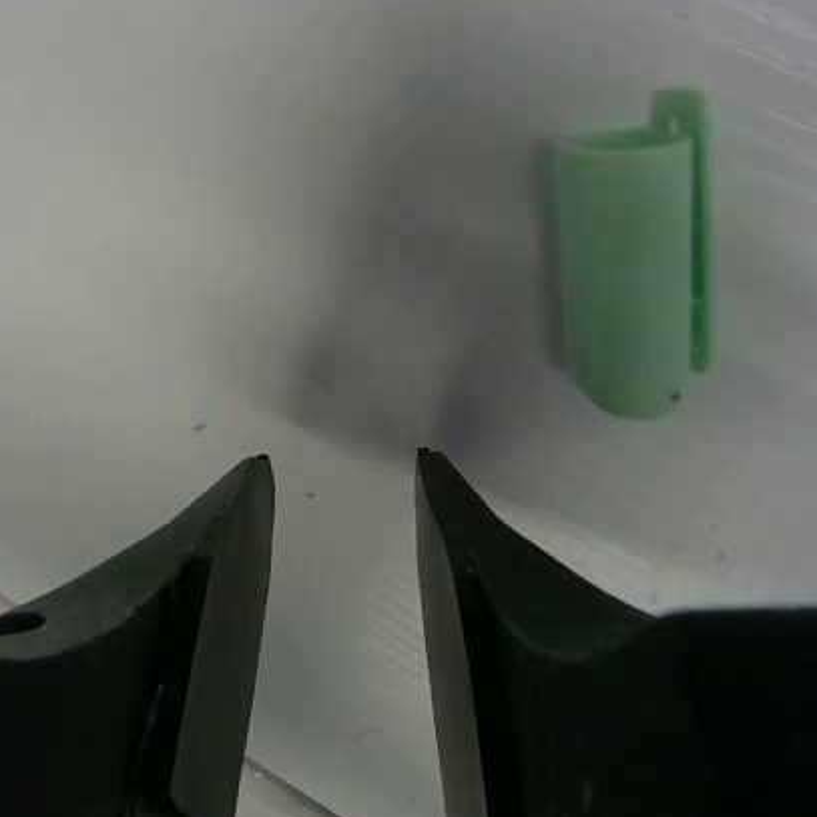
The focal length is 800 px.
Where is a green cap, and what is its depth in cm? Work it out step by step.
Pixel: (633, 187)
Edge pixels: (631, 129), (633, 416)
Size in pixels = √((633 − 631)² + (416 − 129)²) = 287 px
Physical size ≈ 4.7 cm
Distance from the camera = focal length × physical size ÷ size in pixels = 800 × 4.7 ÷ 287 = 13.1 cm
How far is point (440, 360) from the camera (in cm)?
14.6
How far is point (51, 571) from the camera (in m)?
0.220
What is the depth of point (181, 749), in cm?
8.2
